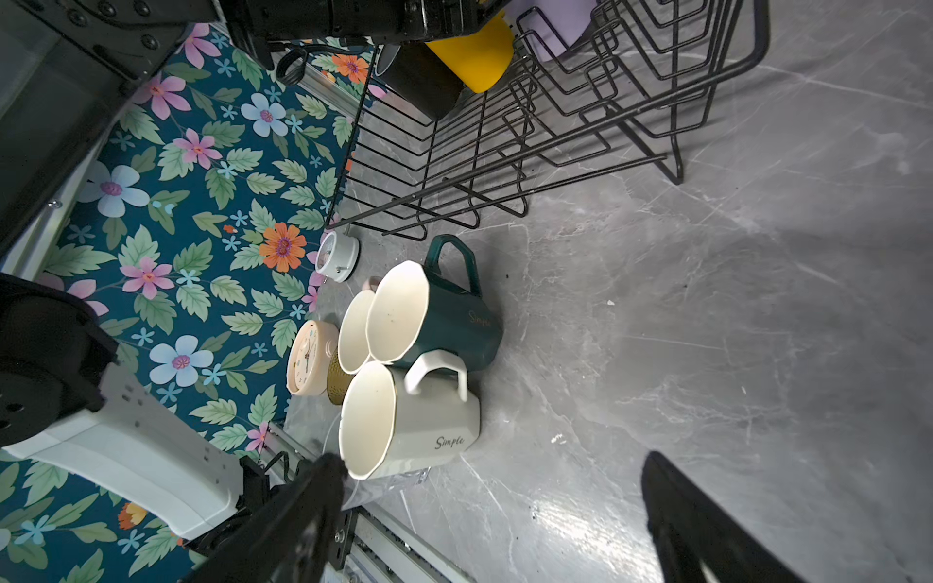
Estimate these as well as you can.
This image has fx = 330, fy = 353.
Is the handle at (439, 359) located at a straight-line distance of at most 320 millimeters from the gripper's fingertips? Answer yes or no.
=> yes
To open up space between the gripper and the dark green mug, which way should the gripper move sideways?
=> right
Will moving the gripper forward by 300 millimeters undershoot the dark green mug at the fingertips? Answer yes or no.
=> no
